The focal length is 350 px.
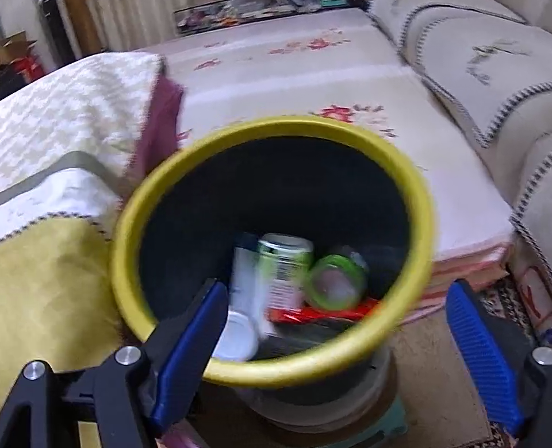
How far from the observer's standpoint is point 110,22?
2.283 meters

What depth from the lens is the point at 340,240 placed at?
0.371m

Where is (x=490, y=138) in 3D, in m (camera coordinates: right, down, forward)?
(0.510, -0.203, 0.718)

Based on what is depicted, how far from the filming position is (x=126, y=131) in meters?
0.328

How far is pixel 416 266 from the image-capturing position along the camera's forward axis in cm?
19.2

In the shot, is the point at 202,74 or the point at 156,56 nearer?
the point at 156,56

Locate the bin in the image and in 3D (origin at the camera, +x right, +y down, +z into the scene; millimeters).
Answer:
(132, 231), at (-113, 8, 262)

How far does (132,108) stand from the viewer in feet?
1.214

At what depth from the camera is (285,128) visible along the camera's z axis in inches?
12.24

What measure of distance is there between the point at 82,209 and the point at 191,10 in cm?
257.6

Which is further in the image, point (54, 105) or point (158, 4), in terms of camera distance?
point (158, 4)

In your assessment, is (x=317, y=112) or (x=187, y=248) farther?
(x=317, y=112)

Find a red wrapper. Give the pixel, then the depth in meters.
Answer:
[314, 315], 0.332 meters

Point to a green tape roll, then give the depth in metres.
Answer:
(336, 283), 0.336 metres

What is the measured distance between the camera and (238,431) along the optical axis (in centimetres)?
73.9

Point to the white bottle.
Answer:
[242, 306]

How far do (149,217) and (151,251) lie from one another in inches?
1.09

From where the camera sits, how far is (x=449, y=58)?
0.891 meters

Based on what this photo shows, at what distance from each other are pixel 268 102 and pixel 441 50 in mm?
659

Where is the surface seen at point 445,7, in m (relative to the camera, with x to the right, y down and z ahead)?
(0.630, -0.837, 1.061)

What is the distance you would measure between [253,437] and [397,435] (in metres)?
0.327

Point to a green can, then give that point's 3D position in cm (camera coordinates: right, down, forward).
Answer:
(285, 266), at (0.9, 4.0, 33.8)
